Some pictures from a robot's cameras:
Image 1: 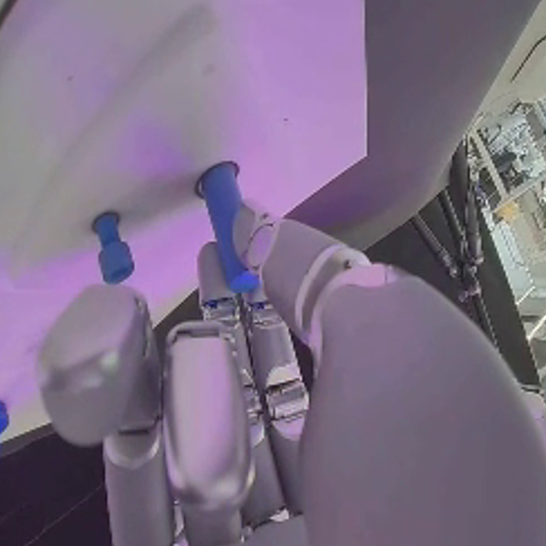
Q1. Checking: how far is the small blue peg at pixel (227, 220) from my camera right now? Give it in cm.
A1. It's roughly 12.8 centimetres from the lens.

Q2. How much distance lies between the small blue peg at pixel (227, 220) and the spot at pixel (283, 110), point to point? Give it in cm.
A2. Estimated: 4.8 centimetres.

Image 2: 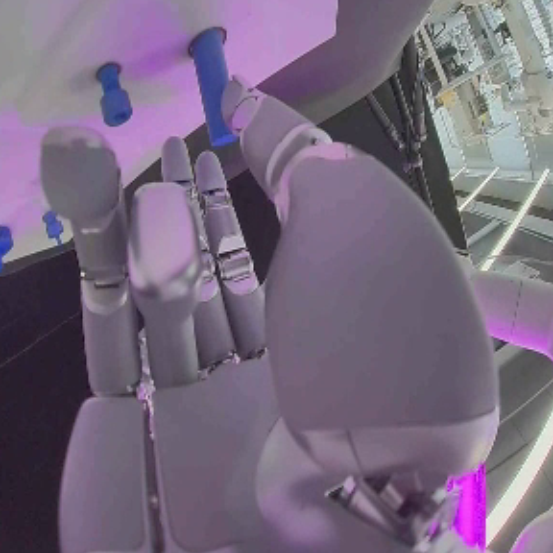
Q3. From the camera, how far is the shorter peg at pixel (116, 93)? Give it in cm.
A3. It's roughly 8.3 centimetres from the lens.

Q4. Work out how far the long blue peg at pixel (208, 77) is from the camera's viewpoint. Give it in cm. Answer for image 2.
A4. The depth is 9.9 centimetres.

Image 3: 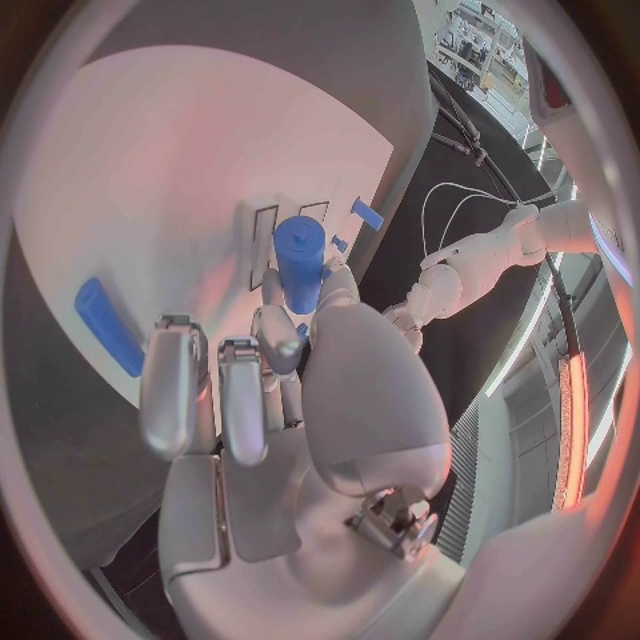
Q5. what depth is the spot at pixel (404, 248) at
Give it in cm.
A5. I'd say 63.8 centimetres.

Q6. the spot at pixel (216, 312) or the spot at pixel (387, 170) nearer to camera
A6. I'd say the spot at pixel (216, 312).

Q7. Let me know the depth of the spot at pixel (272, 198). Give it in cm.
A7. Depth: 11.3 centimetres.

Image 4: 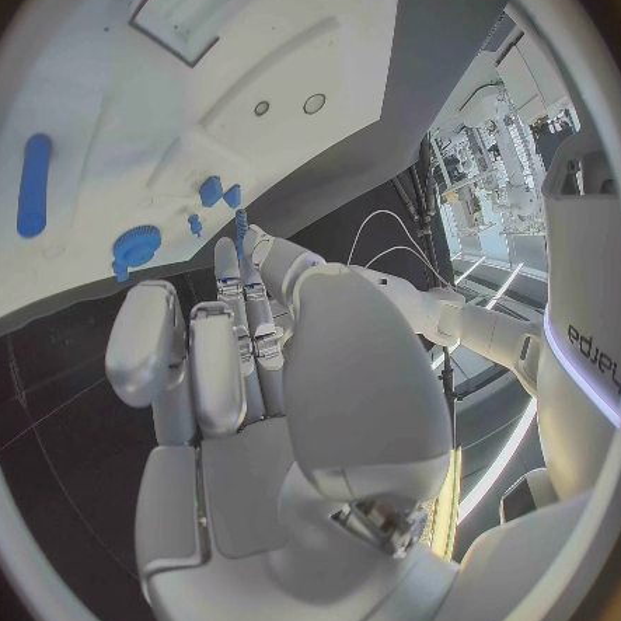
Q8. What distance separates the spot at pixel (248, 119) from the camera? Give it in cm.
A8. Roughly 11.5 centimetres from the viewpoint.

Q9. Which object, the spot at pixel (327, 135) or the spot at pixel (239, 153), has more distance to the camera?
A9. The spot at pixel (327, 135) lies farther out.

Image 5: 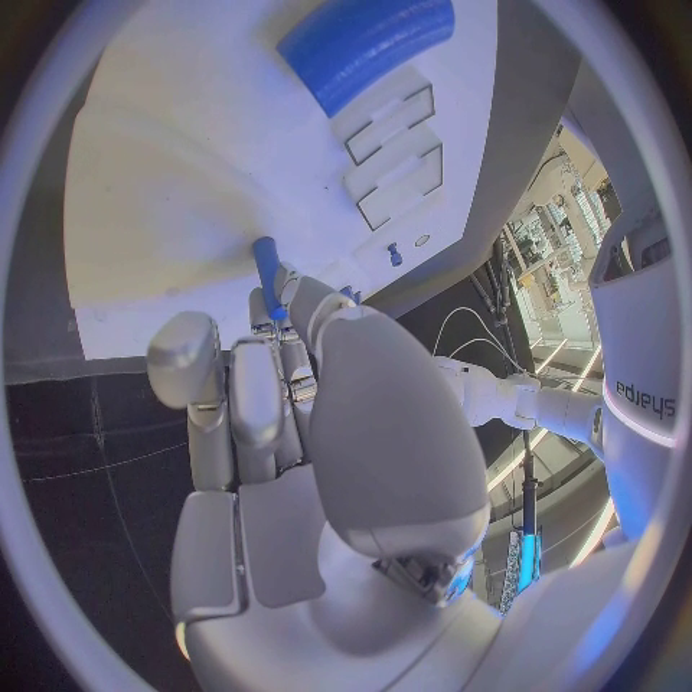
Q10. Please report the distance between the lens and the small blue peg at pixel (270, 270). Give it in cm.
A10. I'd say 11.7 centimetres.

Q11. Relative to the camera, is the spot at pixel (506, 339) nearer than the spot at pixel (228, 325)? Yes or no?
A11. no

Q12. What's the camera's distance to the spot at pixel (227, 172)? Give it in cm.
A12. It's 7.7 centimetres away.

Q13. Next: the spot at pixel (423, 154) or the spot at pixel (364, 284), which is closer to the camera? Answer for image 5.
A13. It's the spot at pixel (423, 154).

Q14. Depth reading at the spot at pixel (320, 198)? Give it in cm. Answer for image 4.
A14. It's 44.1 centimetres away.

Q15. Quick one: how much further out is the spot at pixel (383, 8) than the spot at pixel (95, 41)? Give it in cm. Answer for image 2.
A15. Roughly 10.0 centimetres farther from the camera.

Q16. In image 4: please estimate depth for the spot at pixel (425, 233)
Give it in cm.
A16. It's 59.4 centimetres away.

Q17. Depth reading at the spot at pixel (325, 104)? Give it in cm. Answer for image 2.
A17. Somewhere near 41.9 centimetres.

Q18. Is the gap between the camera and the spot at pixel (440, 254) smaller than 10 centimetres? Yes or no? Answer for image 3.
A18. no

